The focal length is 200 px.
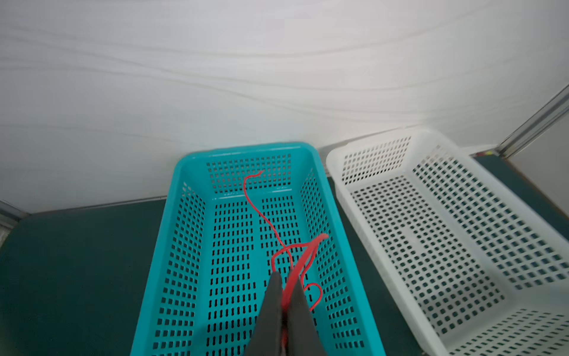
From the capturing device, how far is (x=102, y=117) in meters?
0.294

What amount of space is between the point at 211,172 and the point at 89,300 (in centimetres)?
27.4

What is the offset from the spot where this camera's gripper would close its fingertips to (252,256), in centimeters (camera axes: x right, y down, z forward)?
(-5.0, 9.5, 27.0)

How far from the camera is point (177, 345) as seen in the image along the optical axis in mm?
264

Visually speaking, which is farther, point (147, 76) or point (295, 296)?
point (147, 76)

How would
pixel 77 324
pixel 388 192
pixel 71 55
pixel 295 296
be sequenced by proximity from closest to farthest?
pixel 295 296, pixel 71 55, pixel 77 324, pixel 388 192

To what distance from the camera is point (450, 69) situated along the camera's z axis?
33.6 centimetres

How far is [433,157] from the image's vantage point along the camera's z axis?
42.4cm

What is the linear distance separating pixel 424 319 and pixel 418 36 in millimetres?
345

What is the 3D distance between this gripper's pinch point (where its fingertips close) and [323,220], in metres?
0.245

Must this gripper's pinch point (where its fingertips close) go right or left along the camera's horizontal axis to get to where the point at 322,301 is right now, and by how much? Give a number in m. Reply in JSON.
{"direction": "right", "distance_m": 0.067}

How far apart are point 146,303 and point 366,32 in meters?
0.421

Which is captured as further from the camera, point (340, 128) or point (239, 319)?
point (340, 128)

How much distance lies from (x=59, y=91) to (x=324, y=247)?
1.378 ft

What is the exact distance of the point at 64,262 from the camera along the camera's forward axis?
361 mm

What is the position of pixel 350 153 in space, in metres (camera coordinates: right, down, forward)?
(0.137, -0.031, 0.393)

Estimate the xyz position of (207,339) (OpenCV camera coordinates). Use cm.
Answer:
(-10.9, 23.7, 29.9)

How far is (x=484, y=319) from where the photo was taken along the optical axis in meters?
0.311

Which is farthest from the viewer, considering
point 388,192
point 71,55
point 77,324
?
point 388,192

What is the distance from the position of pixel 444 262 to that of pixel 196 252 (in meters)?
0.442

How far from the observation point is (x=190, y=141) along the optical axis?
357 mm

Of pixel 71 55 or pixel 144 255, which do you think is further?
pixel 144 255

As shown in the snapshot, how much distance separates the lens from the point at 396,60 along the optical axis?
1.003 ft

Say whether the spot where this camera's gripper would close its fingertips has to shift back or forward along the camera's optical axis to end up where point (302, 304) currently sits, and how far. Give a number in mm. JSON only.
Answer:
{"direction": "back", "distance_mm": 19}

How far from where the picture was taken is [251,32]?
24.4cm

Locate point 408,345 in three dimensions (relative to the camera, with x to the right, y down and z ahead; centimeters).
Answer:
(19.2, 24.4, 29.8)

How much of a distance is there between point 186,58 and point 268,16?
11.3 cm
